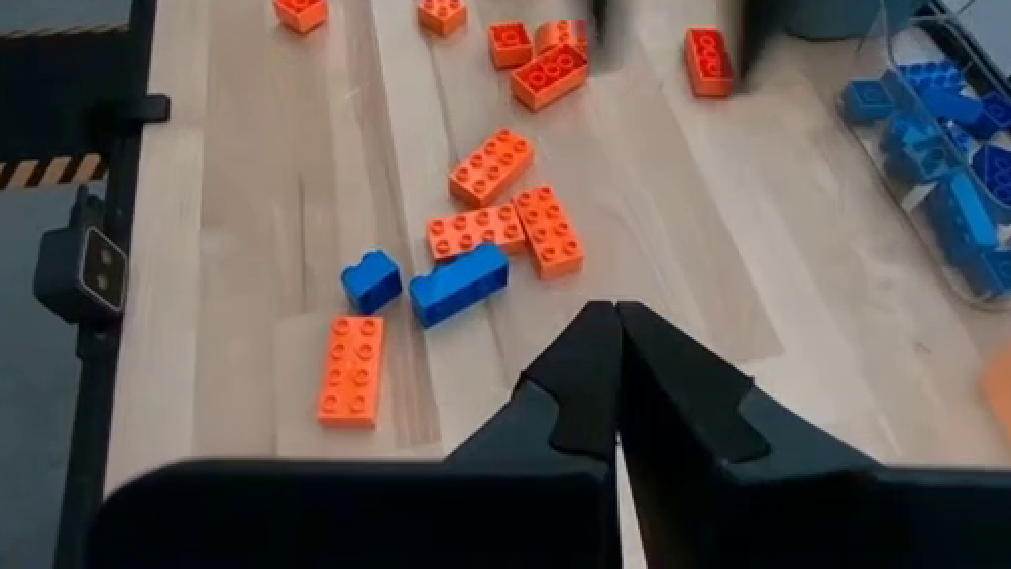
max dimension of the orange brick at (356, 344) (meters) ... 0.065
